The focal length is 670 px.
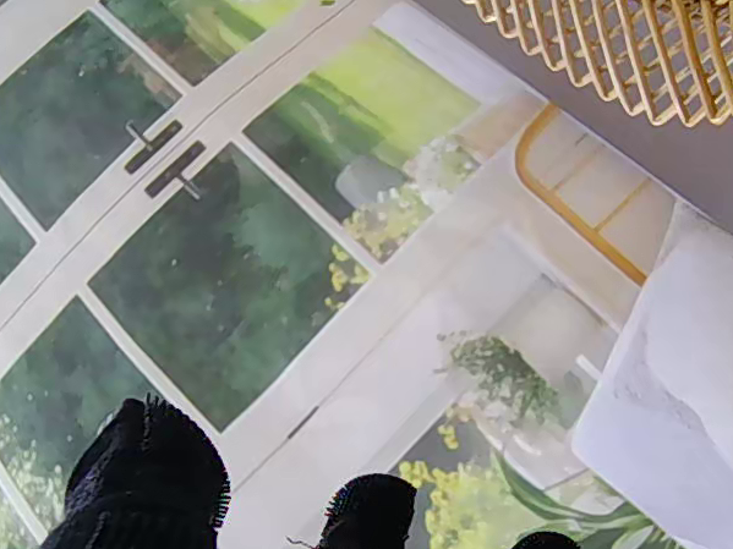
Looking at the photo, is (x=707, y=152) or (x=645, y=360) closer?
(x=707, y=152)

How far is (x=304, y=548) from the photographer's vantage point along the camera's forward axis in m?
0.558

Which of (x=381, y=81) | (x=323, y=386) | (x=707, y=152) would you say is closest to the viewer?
(x=707, y=152)

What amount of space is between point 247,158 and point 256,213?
0.194ft

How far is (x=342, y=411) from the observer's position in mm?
581

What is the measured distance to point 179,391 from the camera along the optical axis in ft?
2.080

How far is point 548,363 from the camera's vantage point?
1.746 feet

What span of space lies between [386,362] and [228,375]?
0.494 feet

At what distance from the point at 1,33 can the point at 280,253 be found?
46.7 cm

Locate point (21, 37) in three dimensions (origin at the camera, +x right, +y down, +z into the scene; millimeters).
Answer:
(-383, -261, 841)

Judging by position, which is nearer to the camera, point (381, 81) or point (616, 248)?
point (616, 248)

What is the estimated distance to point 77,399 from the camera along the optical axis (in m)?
0.669

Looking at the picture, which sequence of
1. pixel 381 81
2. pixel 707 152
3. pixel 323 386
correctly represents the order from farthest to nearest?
pixel 381 81, pixel 323 386, pixel 707 152

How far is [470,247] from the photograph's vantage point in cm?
58.4

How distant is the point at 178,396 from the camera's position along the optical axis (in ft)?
2.077

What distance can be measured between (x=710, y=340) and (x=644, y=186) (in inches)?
5.58

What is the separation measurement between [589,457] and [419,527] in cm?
15.4

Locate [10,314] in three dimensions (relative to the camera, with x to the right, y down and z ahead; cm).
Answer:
(-36.0, 4.5, 72.5)

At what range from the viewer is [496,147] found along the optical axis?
0.607m

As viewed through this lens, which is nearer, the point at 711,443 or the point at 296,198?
the point at 711,443

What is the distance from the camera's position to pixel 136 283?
26.96 inches

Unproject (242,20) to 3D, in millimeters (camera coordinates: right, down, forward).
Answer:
(-121, -255, 742)

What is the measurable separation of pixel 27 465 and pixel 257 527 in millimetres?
250
